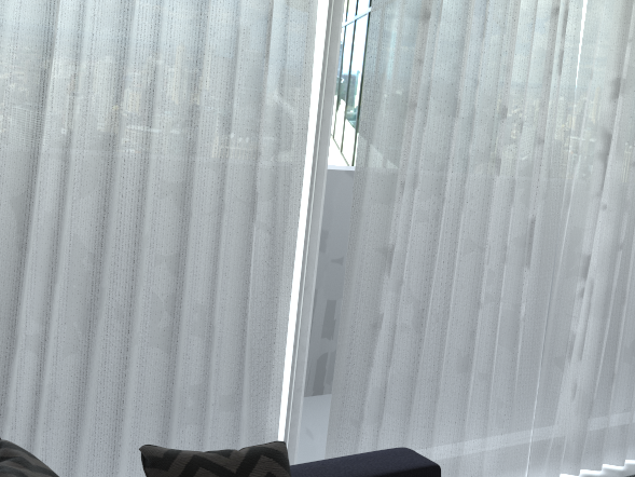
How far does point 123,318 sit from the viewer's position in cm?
296

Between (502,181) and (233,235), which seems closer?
(233,235)

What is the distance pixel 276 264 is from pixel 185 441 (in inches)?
25.7

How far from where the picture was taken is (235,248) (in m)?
3.15

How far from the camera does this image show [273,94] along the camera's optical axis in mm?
3131

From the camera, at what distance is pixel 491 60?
11.9 ft

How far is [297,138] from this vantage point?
321cm

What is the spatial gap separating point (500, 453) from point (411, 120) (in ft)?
5.05

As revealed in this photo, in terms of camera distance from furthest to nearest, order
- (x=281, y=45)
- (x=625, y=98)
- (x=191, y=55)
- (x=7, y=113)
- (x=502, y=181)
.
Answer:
(x=625, y=98) → (x=502, y=181) → (x=281, y=45) → (x=191, y=55) → (x=7, y=113)

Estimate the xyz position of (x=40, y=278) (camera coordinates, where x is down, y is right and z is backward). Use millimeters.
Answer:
(116, -799, -2806)

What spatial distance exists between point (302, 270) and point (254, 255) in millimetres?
251

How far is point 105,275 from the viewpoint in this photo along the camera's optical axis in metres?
2.89

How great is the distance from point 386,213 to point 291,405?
2.55 ft

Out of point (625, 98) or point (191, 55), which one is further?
point (625, 98)

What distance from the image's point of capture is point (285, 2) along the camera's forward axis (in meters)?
3.07

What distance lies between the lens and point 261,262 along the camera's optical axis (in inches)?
127

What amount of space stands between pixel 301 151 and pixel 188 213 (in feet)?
1.56

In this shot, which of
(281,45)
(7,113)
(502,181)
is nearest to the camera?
(7,113)

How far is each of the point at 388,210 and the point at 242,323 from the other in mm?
667

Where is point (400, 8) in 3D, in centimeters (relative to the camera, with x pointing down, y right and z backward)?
(-82, 29, -335)

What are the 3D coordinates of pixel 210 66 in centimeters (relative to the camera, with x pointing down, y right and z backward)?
(-55, -34, -303)

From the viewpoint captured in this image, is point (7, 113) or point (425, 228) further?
point (425, 228)

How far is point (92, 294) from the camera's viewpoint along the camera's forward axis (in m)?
2.86
